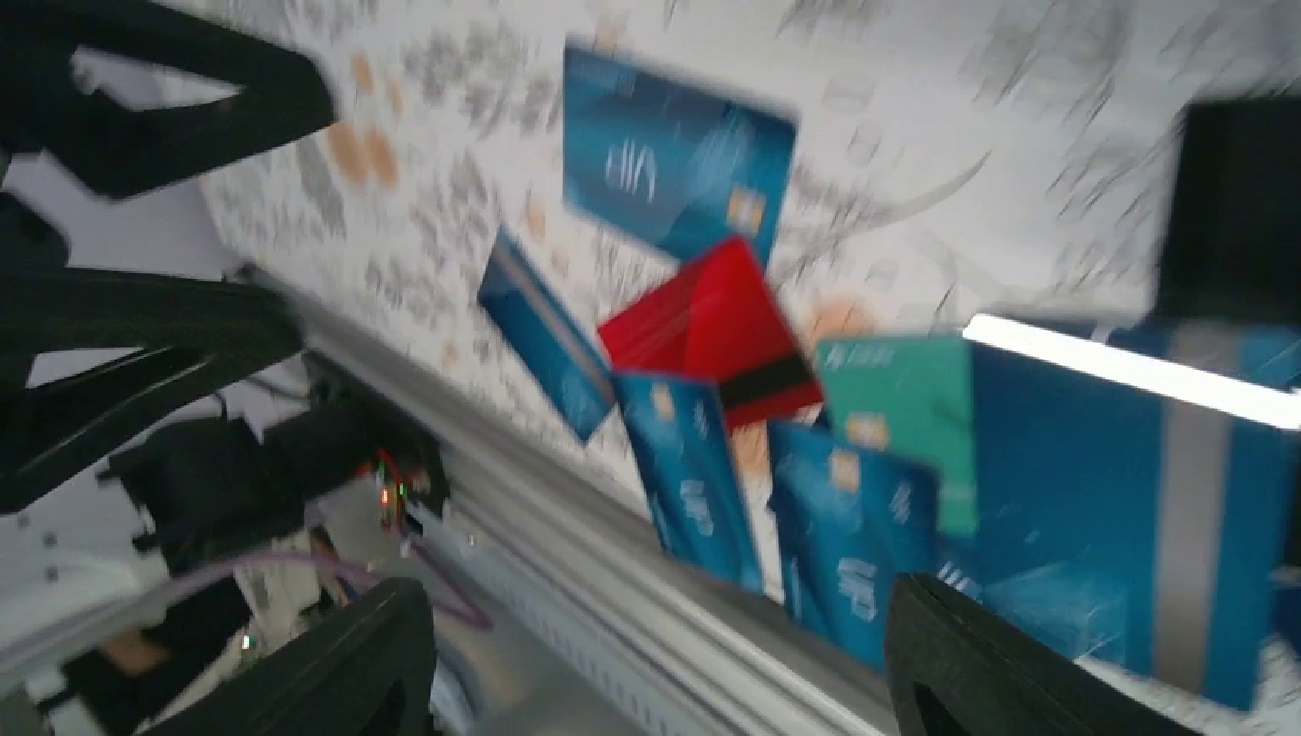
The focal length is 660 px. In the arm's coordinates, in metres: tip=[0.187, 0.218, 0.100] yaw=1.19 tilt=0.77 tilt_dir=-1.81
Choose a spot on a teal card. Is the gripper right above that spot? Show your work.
Teal card: pixel (898, 414)
Spot straight below the gripper: (952, 364)
Error right in the image ~ -0.010 m
Error up in the image ~ -0.019 m
Image right, in the arm's axes = (cos(yaw), sin(yaw)) = (cos(1.19), sin(1.19)) = (0.372, 0.928)
Image up, in the arm's axes = (-sin(yaw), cos(yaw)) = (-0.928, 0.372)
Move = error right * image right + error up * image up = -0.010 * (0.372, 0.928) + (-0.019) * (-0.928, 0.372) = (0.014, -0.016) m
New position = tip + move = (0.187, 0.218) + (0.014, -0.016) = (0.201, 0.202) m
Length of the move = sqrt(0.014**2 + (-0.016)**2) = 0.021 m
Lined up (within 0.02 m)? 0.021 >= 0.02, so no
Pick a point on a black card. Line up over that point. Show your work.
Black card: pixel (1237, 207)
Spot straight below the gripper: (952, 364)
Error right in the image ~ 0.038 m
Error up in the image ~ 0.044 m
Image right, in the arm's axes = (cos(yaw), sin(yaw)) = (cos(1.19), sin(1.19)) = (0.372, 0.928)
Image up, in the arm's axes = (-sin(yaw), cos(yaw)) = (-0.928, 0.372)
Move = error right * image right + error up * image up = 0.038 * (0.372, 0.928) + 0.044 * (-0.928, 0.372) = (-0.027, 0.052) m
New position = tip + move = (0.187, 0.218) + (-0.027, 0.052) = (0.160, 0.270) m
Length of the move = sqrt((-0.027)**2 + 0.052**2) = 0.059 m
Lined up before the move (within 0.02 m)? 0.059 >= 0.02, so no
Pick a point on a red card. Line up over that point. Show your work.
Red card: pixel (714, 330)
Spot straight below the gripper: (952, 364)
Error right in the image ~ -0.070 m
Error up in the image ~ -0.015 m (as if seen from straight overhead; perspective puts the point's pixel above the landing spot)
Image right, in the arm's axes = (cos(yaw), sin(yaw)) = (cos(1.19), sin(1.19)) = (0.372, 0.928)
Image up, in the arm's axes = (-sin(yaw), cos(yaw)) = (-0.928, 0.372)
Move = error right * image right + error up * image up = -0.070 * (0.372, 0.928) + (-0.015) * (-0.928, 0.372) = (-0.012, -0.071) m
New position = tip + move = (0.187, 0.218) + (-0.012, -0.071) = (0.175, 0.147) m
Length of the move = sqrt((-0.012)**2 + (-0.071)**2) = 0.072 m
Lined up before the move (within 0.02 m)? 0.072 >= 0.02, so no
